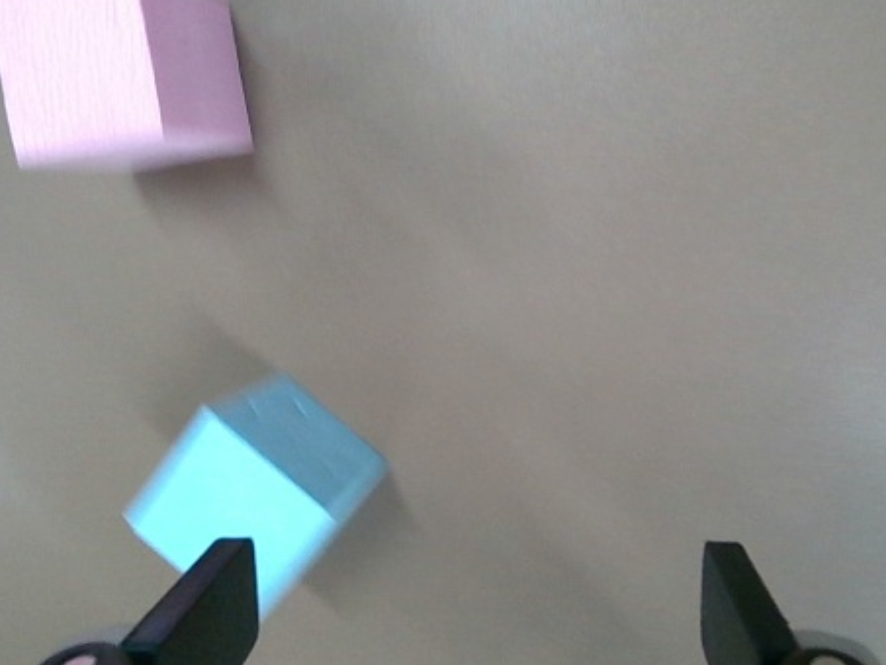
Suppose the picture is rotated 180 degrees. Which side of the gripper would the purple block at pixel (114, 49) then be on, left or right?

Right

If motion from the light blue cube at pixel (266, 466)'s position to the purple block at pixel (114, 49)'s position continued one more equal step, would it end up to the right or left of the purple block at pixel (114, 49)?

Left

